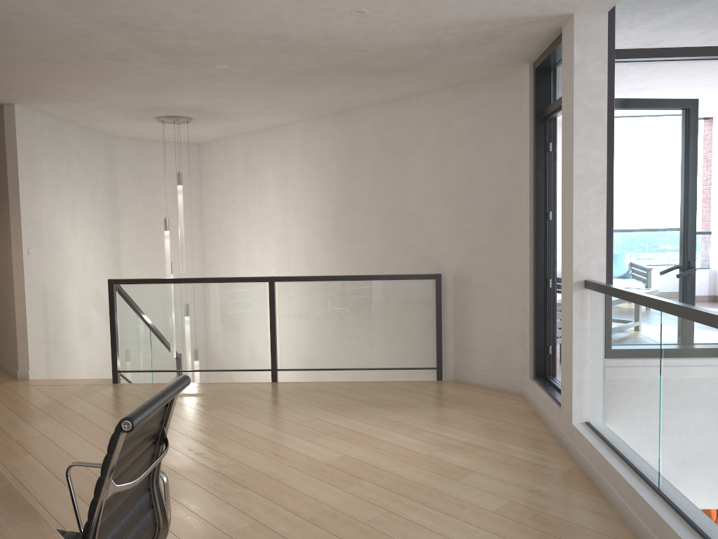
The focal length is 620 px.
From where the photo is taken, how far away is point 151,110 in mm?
6471

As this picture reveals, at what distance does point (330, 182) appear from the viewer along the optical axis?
6.96m

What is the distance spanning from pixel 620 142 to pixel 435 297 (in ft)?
8.09

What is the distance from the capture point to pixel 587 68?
3.73 metres

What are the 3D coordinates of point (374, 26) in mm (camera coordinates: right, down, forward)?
(94, -1519, 3889)

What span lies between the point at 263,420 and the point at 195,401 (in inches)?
34.8

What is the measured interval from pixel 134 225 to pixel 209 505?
19.6 feet

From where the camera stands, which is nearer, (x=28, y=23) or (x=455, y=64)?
(x=28, y=23)

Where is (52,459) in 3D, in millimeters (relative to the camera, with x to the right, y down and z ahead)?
(-1972, 1219, 3997)

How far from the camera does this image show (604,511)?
3.12 m

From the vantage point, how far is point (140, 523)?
6.24 feet

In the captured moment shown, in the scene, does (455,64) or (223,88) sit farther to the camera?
(223,88)

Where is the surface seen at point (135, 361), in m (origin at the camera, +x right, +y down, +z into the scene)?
(-2.14, 0.88, 5.95)

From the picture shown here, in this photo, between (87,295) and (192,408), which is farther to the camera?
(87,295)

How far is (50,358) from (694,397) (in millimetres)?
6162

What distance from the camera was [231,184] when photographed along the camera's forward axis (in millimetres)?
8488

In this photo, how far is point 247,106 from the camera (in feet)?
20.8

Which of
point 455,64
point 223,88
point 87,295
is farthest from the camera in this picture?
point 87,295

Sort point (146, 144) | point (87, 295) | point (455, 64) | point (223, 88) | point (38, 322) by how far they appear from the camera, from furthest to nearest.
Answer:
point (146, 144)
point (87, 295)
point (38, 322)
point (223, 88)
point (455, 64)

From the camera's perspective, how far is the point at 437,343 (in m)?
5.80

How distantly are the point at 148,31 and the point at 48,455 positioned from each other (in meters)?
2.80

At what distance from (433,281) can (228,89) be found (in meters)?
2.58

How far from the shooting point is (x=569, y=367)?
3.92 meters
